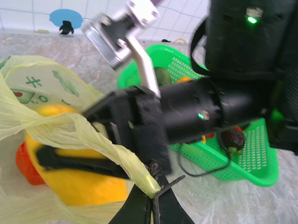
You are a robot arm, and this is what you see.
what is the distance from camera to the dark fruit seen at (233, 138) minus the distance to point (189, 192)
Approximately 0.079 meters.
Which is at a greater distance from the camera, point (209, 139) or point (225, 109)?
Point (209, 139) lies farther out.
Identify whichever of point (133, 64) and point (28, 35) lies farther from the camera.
Point (28, 35) is more distant.
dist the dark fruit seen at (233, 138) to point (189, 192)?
Approximately 0.178 meters.
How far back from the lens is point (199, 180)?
Roughly 0.397 meters.
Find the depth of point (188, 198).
The depth is 0.363 meters.
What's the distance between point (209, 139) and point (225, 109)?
They're about 0.351 meters apart.
